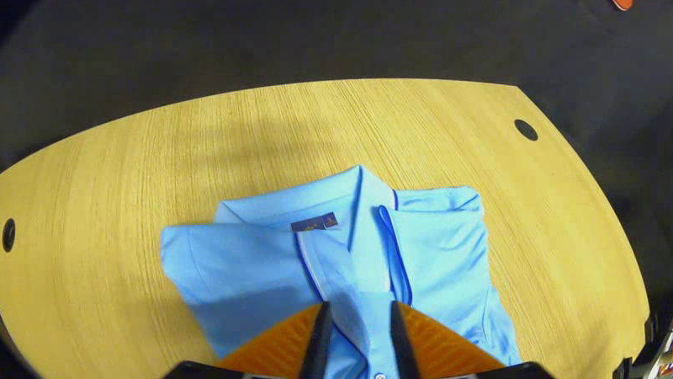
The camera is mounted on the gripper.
Q: Looking at this photo, what's the depth of the spot at pixel (214,83)?
1: 415mm
2: 295mm
A: 2: 295mm
Q: what depth is the light blue polo shirt at (261,265) at
1: 352mm
2: 202mm
3: 1074mm
4: 615mm
A: 2: 202mm
Q: Can you tell how much farther the camera is from the spot at pixel (204,171) than from the spot at pixel (277,2)?
1: 62mm
2: 130mm
3: 569mm
4: 272mm
A: 1: 62mm
Q: The spot at pixel (458,156) or the spot at pixel (363,312), farther from camera?
1: the spot at pixel (363,312)
2: the spot at pixel (458,156)
A: 2: the spot at pixel (458,156)
Q: Where along the depth axis is the spot at pixel (482,338), counting from the camera?
1: 178mm
2: 97mm
A: 1: 178mm
